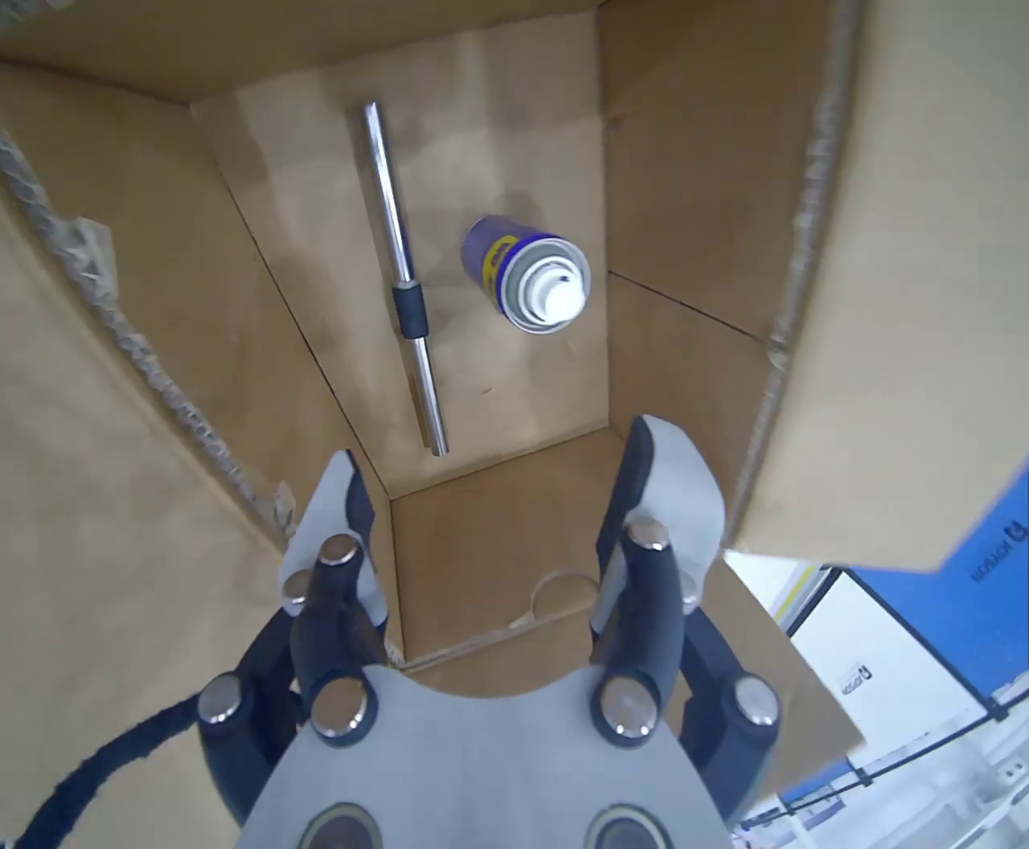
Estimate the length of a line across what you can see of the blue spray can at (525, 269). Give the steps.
Physical size ~ 4.4 cm
Opposite edges: (507, 320), (539, 231)
Apparent size = sqrt((539 - 507)**2 + (320 - 231)**2) = 95 px
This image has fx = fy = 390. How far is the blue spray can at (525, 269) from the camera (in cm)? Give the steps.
Distance = focal length * physical size / apparent size = 390 * 4.4 / 95 = 18.1 cm
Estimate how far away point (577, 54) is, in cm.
20.1
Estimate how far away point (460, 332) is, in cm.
28.3
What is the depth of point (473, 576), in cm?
28.3
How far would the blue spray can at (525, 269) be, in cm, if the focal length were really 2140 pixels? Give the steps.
Distance = focal length * physical size / apparent size = 2140 * 4.4 / 95 = 99.1 cm
